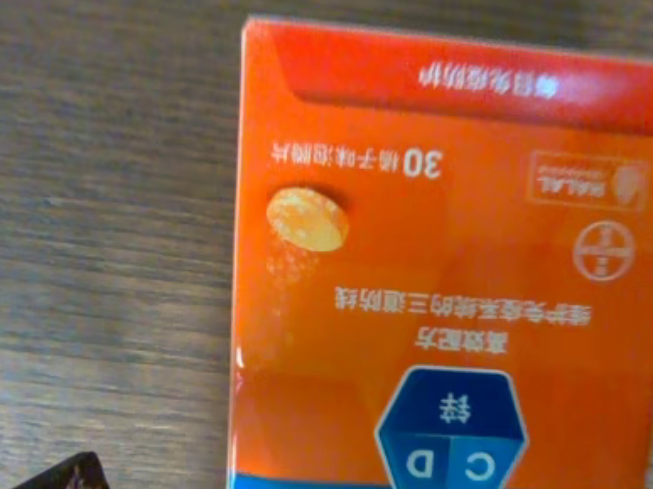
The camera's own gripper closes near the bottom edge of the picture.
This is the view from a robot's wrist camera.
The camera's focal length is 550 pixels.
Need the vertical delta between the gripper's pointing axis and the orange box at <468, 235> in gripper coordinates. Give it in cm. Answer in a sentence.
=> Looking through the wrist camera, the vertical separation between the gripper's forward line and the orange box at <468, 235> is 4.5 cm up.
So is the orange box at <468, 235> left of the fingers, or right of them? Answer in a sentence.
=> The side of the gripper that the orange box at <468, 235> is on is the right.
